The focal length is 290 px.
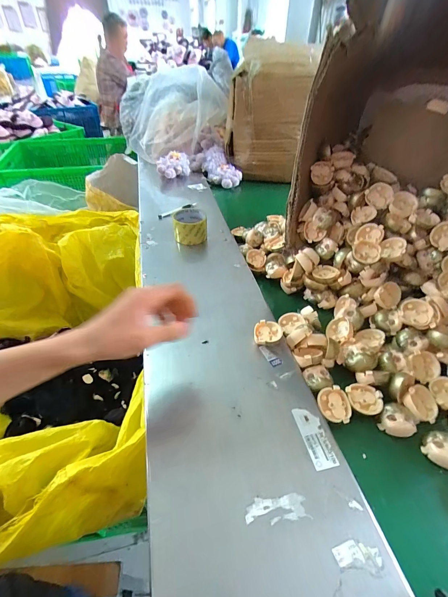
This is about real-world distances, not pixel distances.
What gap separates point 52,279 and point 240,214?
0.768 metres

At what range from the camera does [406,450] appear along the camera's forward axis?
0.392m

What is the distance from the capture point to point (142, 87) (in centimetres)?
127.5

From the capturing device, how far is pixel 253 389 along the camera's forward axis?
1.400 ft

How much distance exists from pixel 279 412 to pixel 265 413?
0.066 ft

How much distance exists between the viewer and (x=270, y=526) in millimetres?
307

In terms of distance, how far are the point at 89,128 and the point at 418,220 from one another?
2477 millimetres

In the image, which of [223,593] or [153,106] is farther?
[153,106]

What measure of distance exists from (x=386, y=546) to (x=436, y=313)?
0.350 m

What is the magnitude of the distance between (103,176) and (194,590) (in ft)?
4.371

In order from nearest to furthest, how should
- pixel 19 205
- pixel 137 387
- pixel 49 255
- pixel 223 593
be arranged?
pixel 223 593
pixel 137 387
pixel 49 255
pixel 19 205

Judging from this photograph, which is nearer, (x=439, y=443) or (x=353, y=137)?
(x=439, y=443)

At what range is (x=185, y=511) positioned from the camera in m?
0.318

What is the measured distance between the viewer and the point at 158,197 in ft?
3.742

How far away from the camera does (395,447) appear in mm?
395

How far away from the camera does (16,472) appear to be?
440mm

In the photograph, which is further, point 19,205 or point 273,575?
point 19,205

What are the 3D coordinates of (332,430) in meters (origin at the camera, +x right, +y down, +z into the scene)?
(0.151, 0.184, 0.400)

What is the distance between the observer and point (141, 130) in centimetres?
113.1

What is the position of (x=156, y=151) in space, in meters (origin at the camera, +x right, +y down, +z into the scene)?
(-0.268, -0.581, 1.140)

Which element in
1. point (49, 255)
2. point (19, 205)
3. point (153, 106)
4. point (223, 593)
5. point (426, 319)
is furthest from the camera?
point (153, 106)

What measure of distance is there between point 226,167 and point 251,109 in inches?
7.68

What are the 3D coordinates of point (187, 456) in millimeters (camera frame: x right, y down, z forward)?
(-45, 198, 359)
